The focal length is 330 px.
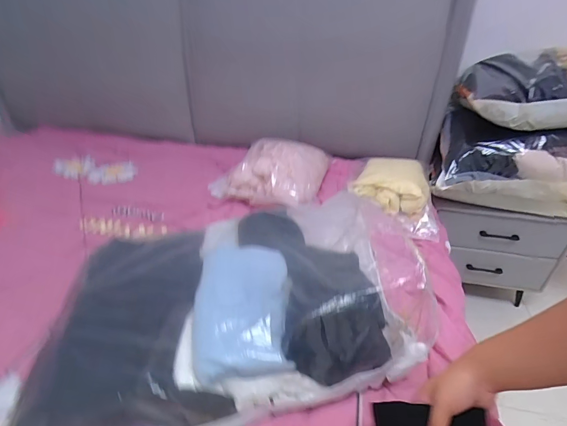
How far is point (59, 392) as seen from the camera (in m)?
0.452

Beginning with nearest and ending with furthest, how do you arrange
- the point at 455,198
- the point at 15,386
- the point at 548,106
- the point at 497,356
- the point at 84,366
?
the point at 497,356 < the point at 84,366 < the point at 15,386 < the point at 548,106 < the point at 455,198

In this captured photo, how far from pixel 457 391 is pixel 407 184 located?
640mm

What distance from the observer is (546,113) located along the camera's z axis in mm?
858

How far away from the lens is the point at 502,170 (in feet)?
3.068

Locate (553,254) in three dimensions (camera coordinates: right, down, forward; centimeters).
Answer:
(89.8, 13.7, 109.5)

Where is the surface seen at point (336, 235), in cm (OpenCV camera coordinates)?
(16.0, 6.7, 99.1)

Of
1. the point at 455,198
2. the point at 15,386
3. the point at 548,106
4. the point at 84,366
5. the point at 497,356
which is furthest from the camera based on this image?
the point at 455,198

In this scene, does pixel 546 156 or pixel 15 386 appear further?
pixel 546 156

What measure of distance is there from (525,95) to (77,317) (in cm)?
113.9

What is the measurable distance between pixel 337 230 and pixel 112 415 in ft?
2.306

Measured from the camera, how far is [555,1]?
1.020m

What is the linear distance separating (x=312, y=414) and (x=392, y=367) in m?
0.146

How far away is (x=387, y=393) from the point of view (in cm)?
54.5

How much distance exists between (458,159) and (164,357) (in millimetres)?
906

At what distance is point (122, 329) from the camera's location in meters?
0.512

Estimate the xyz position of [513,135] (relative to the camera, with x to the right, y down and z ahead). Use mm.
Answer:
(648, -219, 928)

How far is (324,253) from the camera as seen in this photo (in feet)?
1.903

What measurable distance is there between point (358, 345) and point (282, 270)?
7.00 inches

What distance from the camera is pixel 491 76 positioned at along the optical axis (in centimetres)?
94.1

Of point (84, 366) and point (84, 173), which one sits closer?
point (84, 366)

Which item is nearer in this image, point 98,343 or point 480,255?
point 98,343

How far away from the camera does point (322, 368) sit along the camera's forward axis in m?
0.479
